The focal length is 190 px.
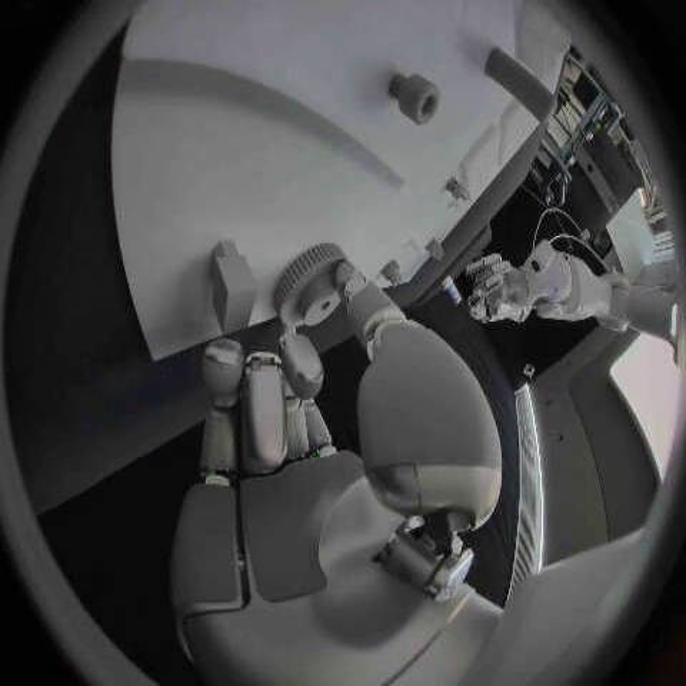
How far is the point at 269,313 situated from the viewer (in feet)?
0.450

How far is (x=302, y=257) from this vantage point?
0.361ft

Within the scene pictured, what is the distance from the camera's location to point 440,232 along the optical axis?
25.1 cm

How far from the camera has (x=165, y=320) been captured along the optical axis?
7.3 cm

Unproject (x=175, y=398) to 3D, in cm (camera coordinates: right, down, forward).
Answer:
(-14.4, 4.0, 13.2)

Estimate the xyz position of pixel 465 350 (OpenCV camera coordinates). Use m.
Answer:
(1.043, 0.061, 1.370)

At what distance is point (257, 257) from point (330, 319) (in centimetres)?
16.7

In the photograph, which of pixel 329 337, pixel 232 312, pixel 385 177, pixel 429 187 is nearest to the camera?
pixel 232 312

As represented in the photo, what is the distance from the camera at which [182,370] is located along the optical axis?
11.7cm

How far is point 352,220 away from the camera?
0.114 metres

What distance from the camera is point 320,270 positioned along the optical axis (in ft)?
0.389

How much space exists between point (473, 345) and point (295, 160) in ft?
6.380

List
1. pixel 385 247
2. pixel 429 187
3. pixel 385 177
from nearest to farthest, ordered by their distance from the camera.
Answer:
pixel 385 177 < pixel 429 187 < pixel 385 247

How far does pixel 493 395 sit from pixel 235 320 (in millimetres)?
1958

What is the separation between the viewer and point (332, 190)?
8.5 cm

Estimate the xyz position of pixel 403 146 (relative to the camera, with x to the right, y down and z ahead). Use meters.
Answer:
(0.034, -0.080, 0.075)

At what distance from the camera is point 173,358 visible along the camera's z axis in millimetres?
102

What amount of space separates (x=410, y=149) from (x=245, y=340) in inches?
6.29

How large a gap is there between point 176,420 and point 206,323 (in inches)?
5.59

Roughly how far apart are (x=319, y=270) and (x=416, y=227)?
0.135 metres

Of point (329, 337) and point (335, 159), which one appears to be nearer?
point (335, 159)

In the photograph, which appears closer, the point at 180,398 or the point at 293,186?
the point at 293,186

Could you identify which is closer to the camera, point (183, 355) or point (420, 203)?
point (183, 355)
